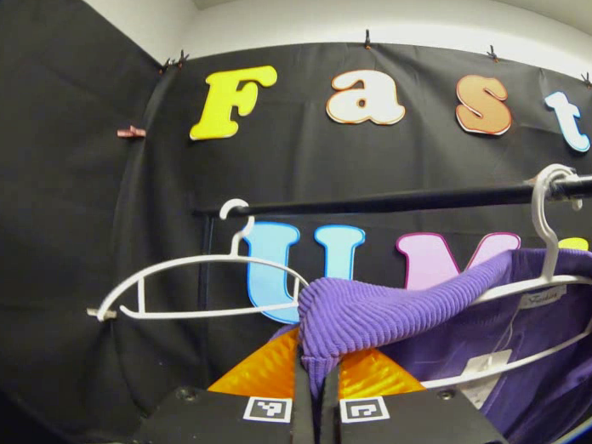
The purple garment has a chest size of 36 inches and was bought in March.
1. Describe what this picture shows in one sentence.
A gripper with orange fingers holds part of a ribbed purple garment that is on a white hanger, next to an empty white hanger on a black rail, with colourful letters on a black backdrop behind.
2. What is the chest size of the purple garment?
36 inches
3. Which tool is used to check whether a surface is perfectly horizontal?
A spirit level
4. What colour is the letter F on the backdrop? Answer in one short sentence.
The letter F is yellow.
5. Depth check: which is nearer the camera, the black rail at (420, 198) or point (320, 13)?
black rail at (420, 198)
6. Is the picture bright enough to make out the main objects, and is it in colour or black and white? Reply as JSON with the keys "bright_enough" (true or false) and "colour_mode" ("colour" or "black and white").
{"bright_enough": true, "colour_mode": "colour"}
